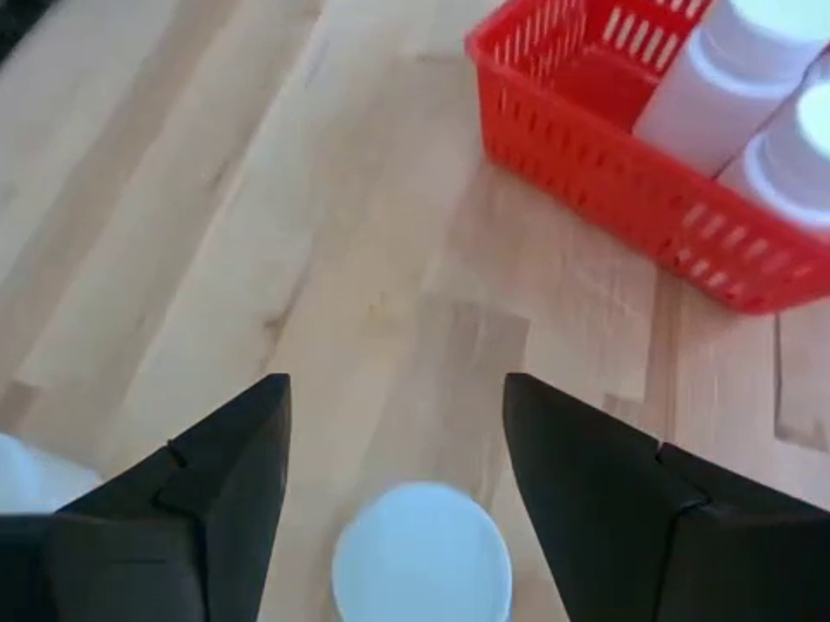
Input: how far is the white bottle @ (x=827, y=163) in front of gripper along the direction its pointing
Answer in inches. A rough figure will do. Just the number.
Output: 3
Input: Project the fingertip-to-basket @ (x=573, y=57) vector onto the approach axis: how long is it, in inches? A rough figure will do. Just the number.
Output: 8
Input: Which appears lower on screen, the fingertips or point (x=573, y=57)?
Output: the fingertips
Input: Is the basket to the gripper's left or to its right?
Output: right
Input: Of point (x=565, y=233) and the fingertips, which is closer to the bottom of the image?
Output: the fingertips
